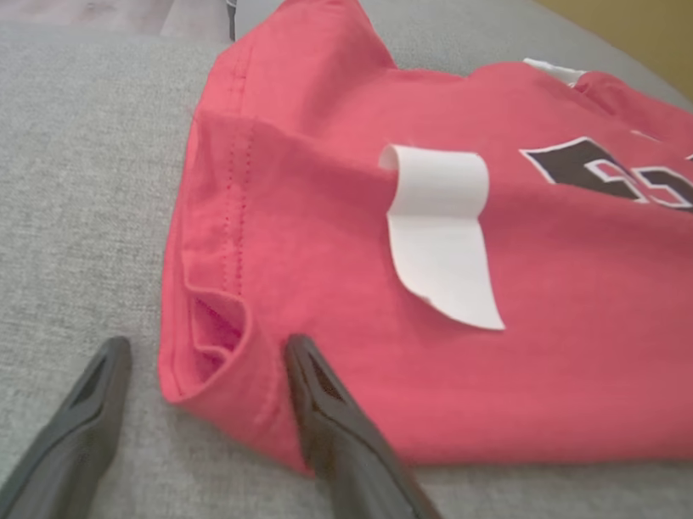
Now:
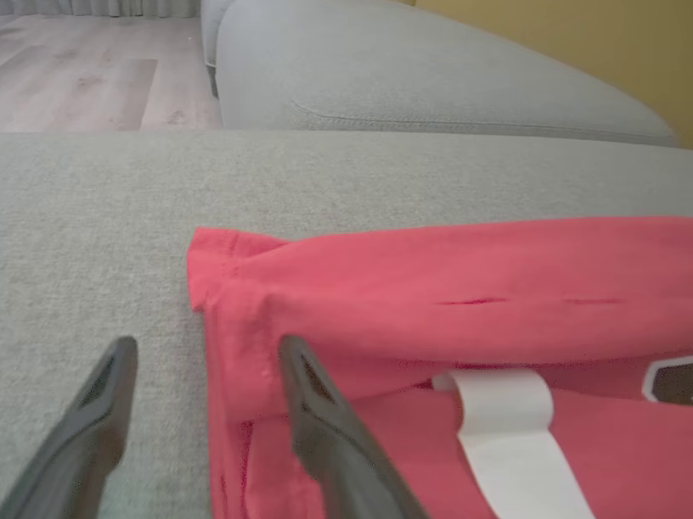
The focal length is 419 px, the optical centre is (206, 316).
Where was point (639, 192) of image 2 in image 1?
hidden
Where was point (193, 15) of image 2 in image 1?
out of view
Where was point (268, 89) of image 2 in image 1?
hidden
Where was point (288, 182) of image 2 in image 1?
hidden
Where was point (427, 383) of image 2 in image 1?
moved
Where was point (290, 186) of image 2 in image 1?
hidden
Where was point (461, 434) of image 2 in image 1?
moved
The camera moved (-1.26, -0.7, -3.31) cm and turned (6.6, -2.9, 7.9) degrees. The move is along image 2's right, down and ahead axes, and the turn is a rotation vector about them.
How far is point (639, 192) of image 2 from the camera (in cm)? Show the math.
Match in image 1: hidden, so can't triangulate
Estimated depth ≈ 23.3 cm
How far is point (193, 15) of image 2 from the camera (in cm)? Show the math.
Match in image 1: out of view, so can't triangulate
Estimated depth ≈ 283.6 cm
